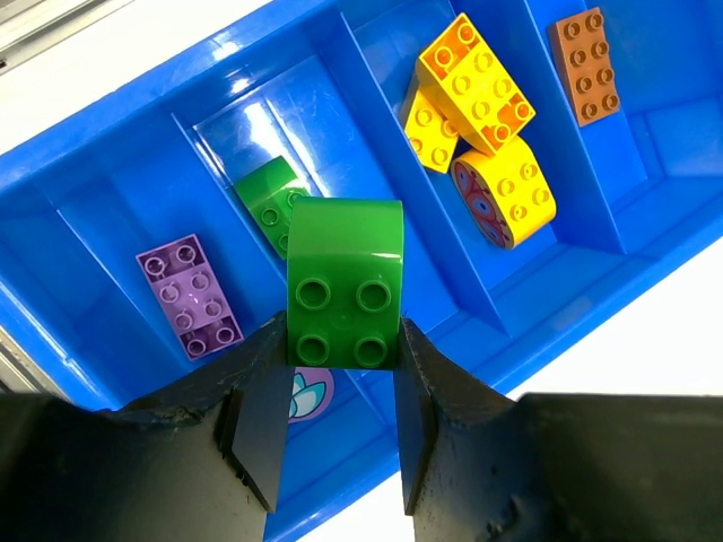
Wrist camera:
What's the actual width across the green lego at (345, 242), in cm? 3.1 centimeters
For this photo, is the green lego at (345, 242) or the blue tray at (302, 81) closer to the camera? The green lego
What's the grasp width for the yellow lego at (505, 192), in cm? 4.5 centimeters
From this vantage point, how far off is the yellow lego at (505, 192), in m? 0.240 meters
